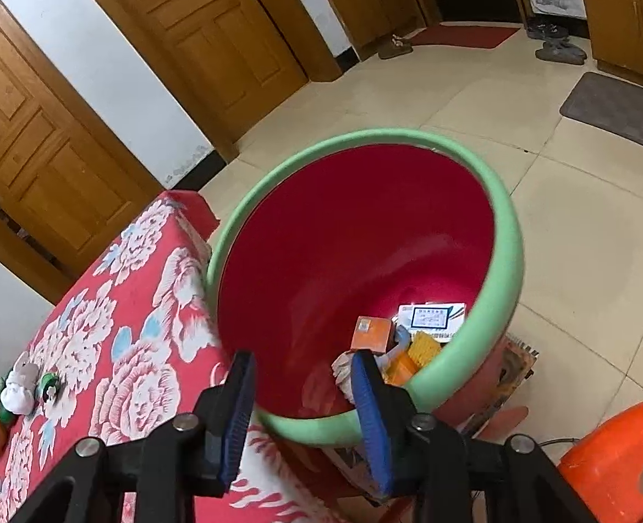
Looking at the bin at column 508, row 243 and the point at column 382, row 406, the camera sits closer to the point at column 382, row 406.
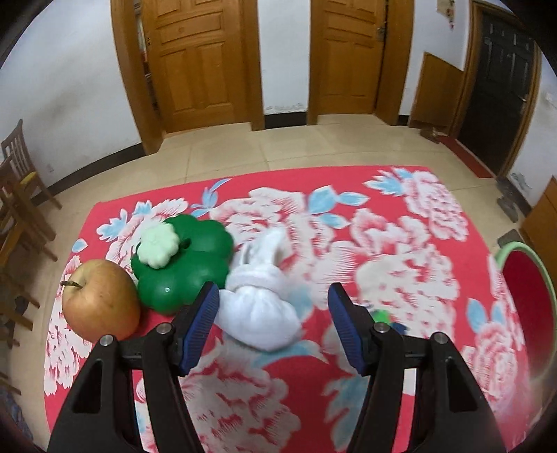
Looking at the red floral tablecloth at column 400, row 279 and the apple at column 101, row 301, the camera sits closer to the apple.
